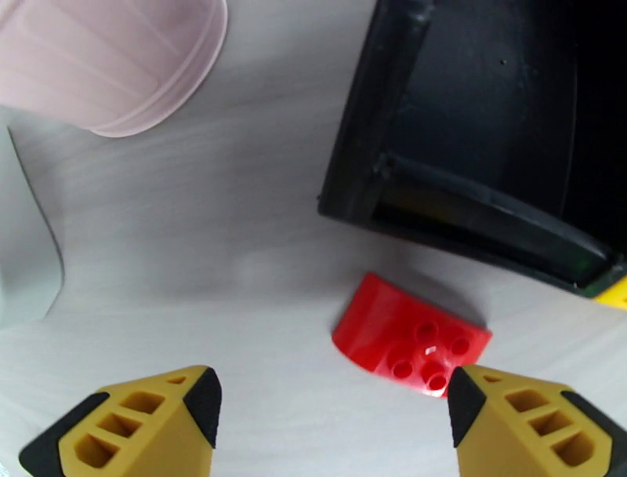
Are both of these false from the camera's view: 'the pink cup @ [117, 56] is right of the gripper' and 'the gripper is left of the pink cup @ [117, 56]'?
=> yes
If one sentence says the black bin @ [487, 118] is not left of centre and another says the black bin @ [487, 118] is not right of centre, which sentence is wrong, the first or the second?
=> the second
